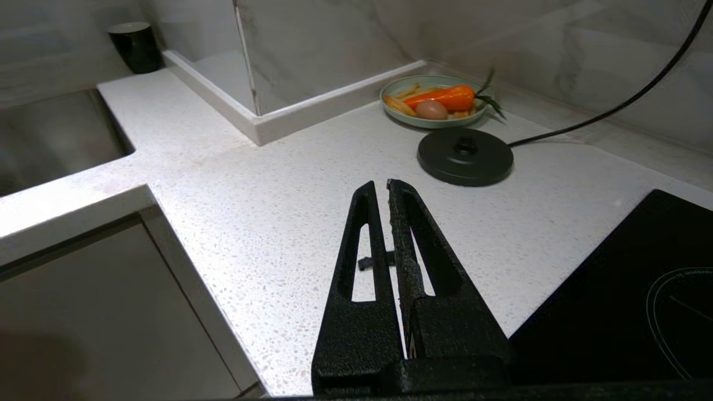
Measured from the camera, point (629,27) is 487 mm away.
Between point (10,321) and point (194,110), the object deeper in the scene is point (194,110).
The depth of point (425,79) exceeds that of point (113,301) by 135 mm.
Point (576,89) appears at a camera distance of 574 mm.
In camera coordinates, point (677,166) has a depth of 500 mm.
